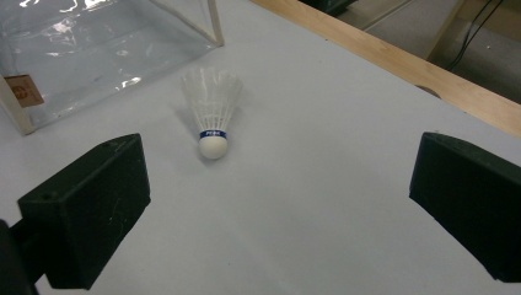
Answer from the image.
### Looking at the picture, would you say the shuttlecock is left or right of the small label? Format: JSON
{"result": "right"}

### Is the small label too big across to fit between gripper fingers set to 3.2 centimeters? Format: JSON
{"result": false}

